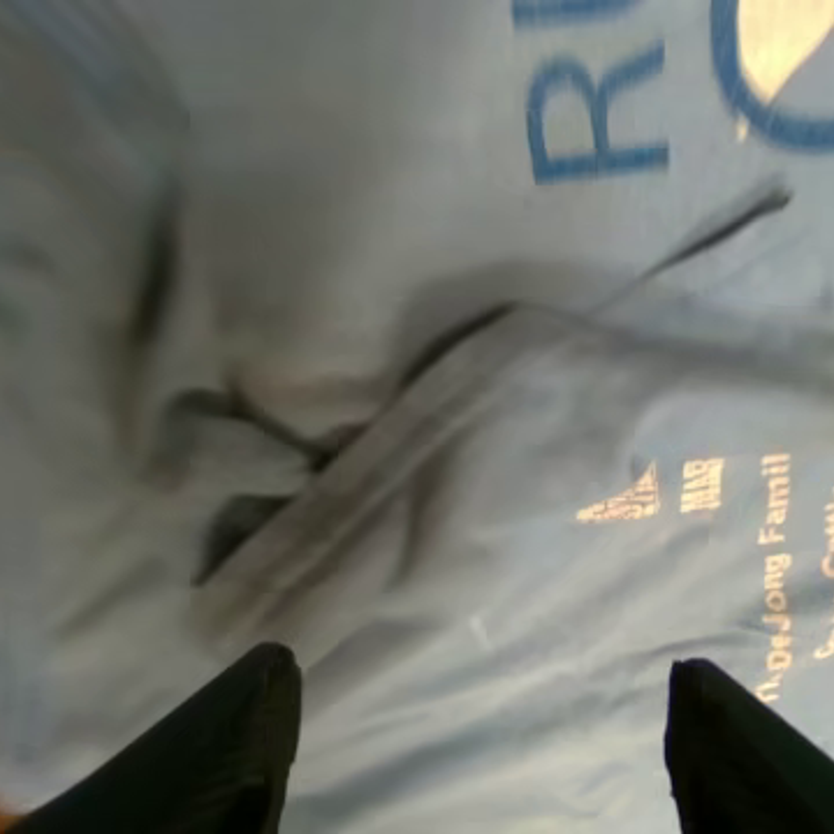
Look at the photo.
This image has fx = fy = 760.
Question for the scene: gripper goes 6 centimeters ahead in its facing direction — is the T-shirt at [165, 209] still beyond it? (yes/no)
Yes
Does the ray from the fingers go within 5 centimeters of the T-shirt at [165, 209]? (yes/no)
No
